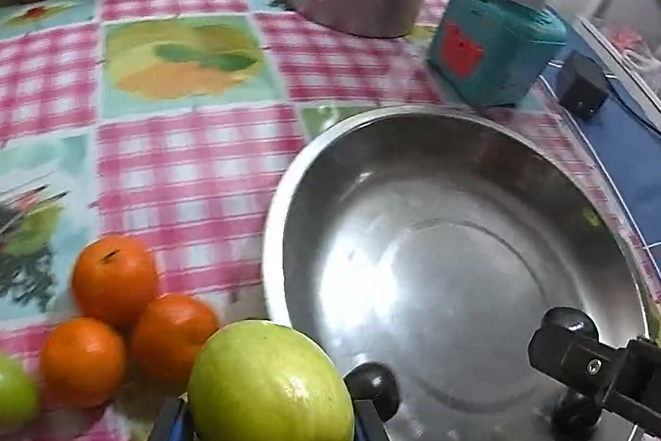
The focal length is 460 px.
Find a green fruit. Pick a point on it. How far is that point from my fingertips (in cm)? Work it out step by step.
Where the fingertips would meet: at (262, 409), depth ≈ 13.1 cm
Green fruit: at (269, 402), depth ≈ 9.7 cm
Ahead = object depth − fingertip depth = 9.7 − 13.1 = -3.4 cm
Right of the fingertips ≈ 0.2 cm
Down from the fingertips ≈ -1.1 cm
Distance = √(ahead² + right² + down²) = √((-3.4)² + 0.2² + (-1.1)²) = 3.6 cm
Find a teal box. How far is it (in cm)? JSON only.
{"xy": [489, 46], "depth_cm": 26.5}
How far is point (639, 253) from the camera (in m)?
0.274
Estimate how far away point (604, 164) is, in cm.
31.5
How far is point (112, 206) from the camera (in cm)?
23.4
